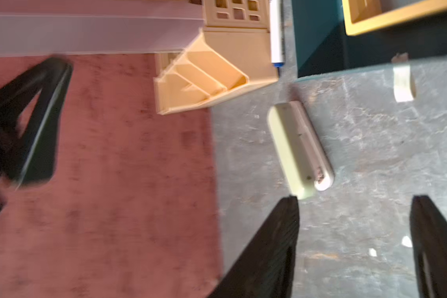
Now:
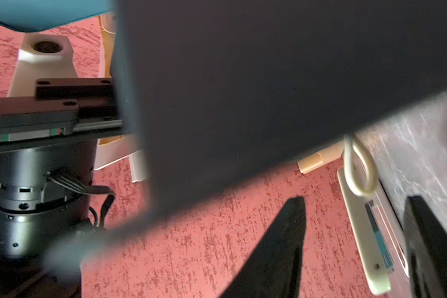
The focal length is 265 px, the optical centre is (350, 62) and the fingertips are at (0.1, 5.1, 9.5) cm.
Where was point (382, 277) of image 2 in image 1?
[311, 185]
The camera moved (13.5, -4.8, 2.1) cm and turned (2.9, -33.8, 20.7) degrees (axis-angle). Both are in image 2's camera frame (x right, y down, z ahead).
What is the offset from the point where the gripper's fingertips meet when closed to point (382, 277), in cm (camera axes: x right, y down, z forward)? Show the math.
In image 1: (311, 185)
Lens distortion: small
Corrected for the turn = (311, 185) rotated by (-2.9, 33.8, -20.7) degrees = (535, 197)
Disparity in x = 535 - 382 = 153 px
Pixels from centre = 535 - 350 = 185 px
Depth = (focal length * move right - pixels from centre * move ahead) / disparity = (265 * 13.5 - 185 * 2.1) / 153 = (3577.5 - 388.5) / 153 = 3189 / 153 = 20.8 cm
Right of the camera: about 2.6 cm
Down from the camera: about 15.8 cm
From the fingertips = (right, down, depth) - fingertips = (2.6, 15.8, 20.8) - (0.1, 5.1, 9.5) = (2.5, 10.7, 11.3) cm
Between the fingers? no
